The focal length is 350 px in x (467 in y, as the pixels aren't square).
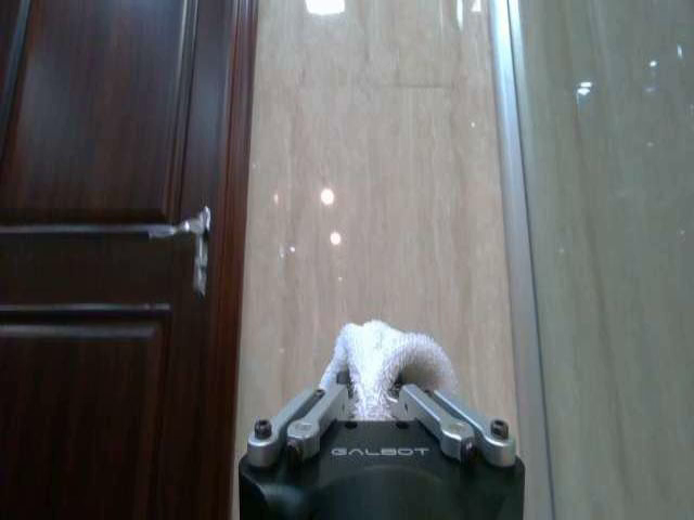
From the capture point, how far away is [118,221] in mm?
803

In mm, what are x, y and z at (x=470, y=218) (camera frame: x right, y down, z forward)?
(234, -70, 695)

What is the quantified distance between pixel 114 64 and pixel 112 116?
0.110 m

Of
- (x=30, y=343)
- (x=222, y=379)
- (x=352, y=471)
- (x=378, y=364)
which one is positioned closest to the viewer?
(x=352, y=471)

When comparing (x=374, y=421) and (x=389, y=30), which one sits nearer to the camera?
(x=374, y=421)

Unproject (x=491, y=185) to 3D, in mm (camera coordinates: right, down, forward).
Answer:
(282, -120, 707)

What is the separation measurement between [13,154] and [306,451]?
1.085 meters

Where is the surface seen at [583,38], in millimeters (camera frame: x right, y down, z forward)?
(491, -360, 741)

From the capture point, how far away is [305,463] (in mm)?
124

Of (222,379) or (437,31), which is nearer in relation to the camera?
(222,379)

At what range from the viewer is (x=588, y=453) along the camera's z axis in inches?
23.48

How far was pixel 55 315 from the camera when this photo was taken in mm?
766

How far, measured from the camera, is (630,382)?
61.8 centimetres

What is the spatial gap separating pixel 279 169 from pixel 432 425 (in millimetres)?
632

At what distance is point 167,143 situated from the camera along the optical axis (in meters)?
0.837

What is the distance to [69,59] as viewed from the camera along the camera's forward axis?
2.880 ft

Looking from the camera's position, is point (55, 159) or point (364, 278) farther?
point (55, 159)

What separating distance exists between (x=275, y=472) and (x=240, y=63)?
29.76 inches

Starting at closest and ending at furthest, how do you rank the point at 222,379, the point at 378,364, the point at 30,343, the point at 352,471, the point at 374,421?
the point at 352,471 → the point at 374,421 → the point at 378,364 → the point at 222,379 → the point at 30,343

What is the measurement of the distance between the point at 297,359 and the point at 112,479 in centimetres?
44.0

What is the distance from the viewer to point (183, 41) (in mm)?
884

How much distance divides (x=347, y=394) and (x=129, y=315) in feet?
2.519

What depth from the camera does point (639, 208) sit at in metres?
0.672
